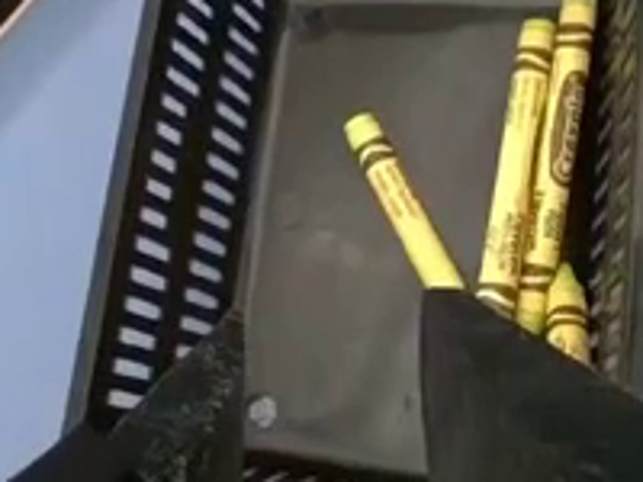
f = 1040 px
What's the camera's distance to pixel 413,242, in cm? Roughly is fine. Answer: 25 centimetres
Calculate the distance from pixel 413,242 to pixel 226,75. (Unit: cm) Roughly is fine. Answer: 6 centimetres
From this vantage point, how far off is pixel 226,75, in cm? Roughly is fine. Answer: 26 centimetres
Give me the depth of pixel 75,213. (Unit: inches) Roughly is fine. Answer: 11 inches
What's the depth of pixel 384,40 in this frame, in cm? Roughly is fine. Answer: 27 centimetres
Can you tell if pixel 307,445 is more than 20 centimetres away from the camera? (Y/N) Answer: Y
